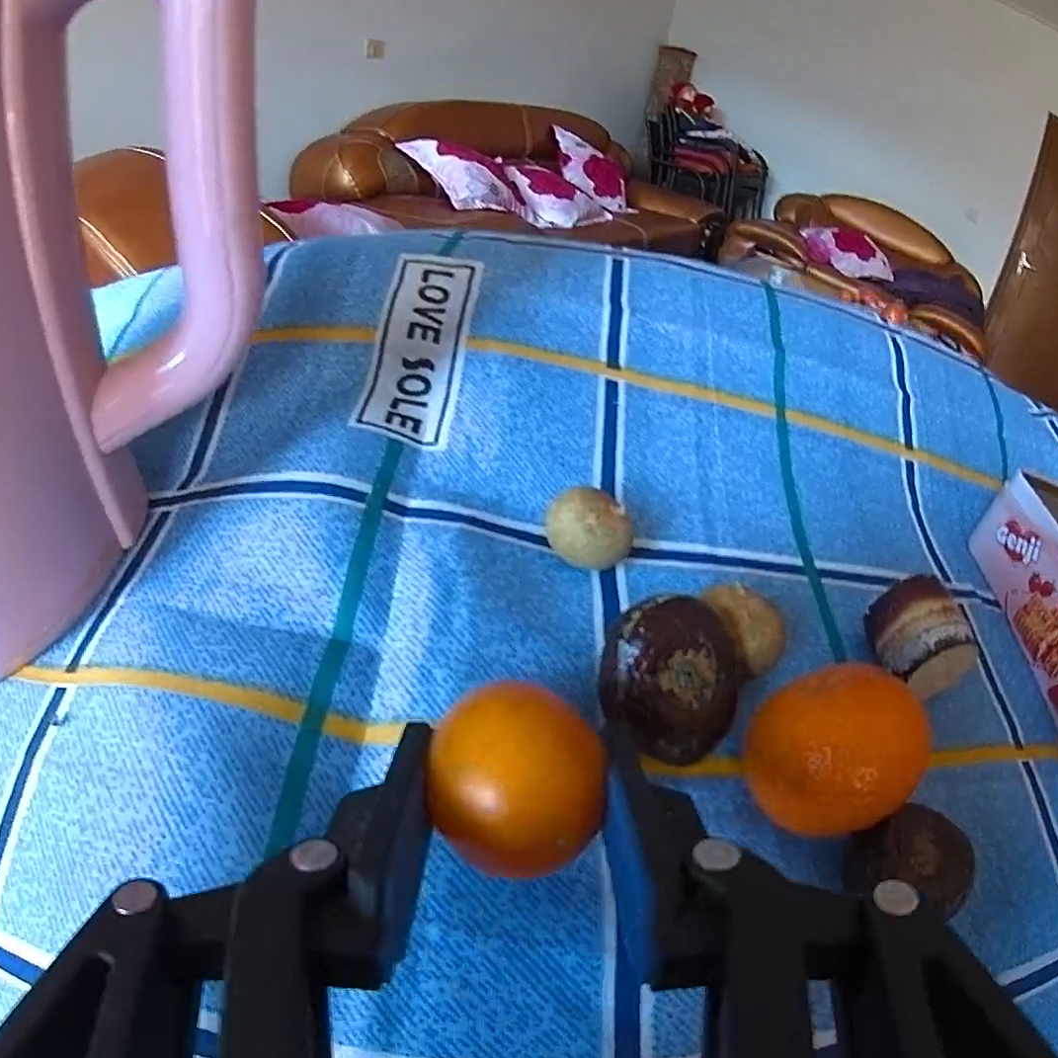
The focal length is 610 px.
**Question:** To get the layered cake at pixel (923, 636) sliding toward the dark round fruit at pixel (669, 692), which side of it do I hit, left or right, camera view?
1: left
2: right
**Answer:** 2: right

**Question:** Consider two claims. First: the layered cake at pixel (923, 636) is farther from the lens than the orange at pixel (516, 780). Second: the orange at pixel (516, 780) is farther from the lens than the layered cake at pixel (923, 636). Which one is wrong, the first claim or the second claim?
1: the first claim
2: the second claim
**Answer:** 2: the second claim

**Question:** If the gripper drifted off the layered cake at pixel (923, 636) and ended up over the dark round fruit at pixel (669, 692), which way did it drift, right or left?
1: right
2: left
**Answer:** 2: left

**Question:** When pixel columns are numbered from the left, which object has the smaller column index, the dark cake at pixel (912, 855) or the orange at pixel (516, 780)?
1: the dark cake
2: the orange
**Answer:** 2: the orange

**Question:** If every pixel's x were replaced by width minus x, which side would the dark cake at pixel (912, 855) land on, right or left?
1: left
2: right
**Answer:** 1: left

